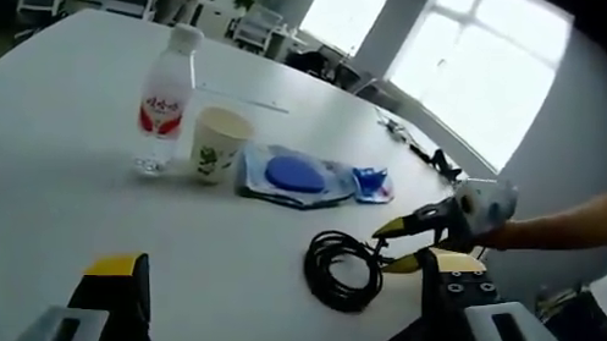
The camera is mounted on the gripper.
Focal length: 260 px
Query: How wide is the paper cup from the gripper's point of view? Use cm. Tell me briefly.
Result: Something like 5.9 cm.
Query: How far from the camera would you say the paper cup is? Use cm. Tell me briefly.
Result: Maybe 29.1 cm.
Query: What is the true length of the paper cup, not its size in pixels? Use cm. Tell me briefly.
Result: Around 9.1 cm, longest side.
